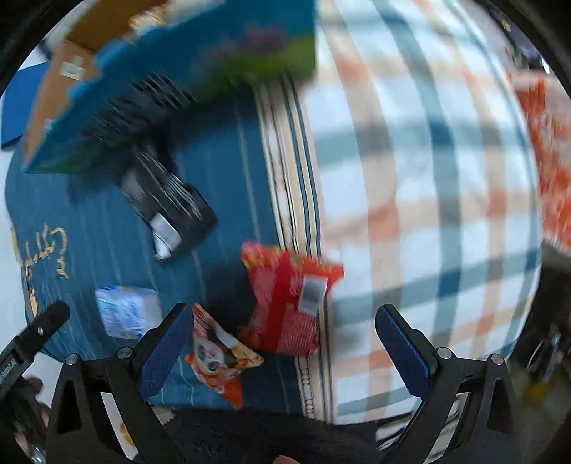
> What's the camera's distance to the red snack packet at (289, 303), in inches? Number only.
7.4
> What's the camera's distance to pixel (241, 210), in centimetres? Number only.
19.1
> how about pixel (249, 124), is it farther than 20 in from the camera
No
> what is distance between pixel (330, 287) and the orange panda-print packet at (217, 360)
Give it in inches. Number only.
4.8
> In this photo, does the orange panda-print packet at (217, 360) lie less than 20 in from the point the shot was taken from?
Yes
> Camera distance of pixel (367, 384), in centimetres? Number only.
19.9
